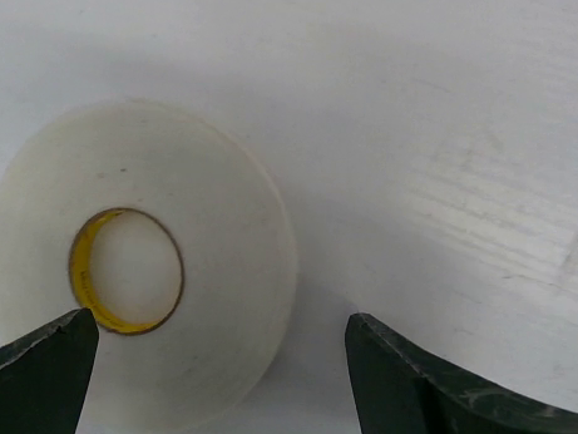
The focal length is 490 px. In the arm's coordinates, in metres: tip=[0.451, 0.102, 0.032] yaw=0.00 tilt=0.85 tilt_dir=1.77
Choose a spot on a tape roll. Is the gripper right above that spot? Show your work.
Tape roll: at (104, 162)
Spot straight below the gripper: (225, 319)
Offset right in the picture ≈ -0.043 m
Offset up in the picture ≈ 0.052 m
Picture right, in the arm's axes = (cos(yaw), sin(yaw)) = (cos(0.00), sin(0.00)) = (1.000, 0.000)
Picture up, in the arm's axes = (-sin(yaw), cos(yaw)) = (0.000, 1.000)
Move = offset right × picture right + offset up × picture up = -0.043 × (1.000, 0.000) + 0.052 × (0.000, 1.000) = (-0.043, 0.052) m
New position = tip + move = (0.451, 0.102) + (-0.043, 0.052) = (0.408, 0.154) m
Distance to move = √((-0.043)² + 0.052²) = 0.067 m
Lined up (within 0.02 m)? 0.067 ≥ 0.02, so no
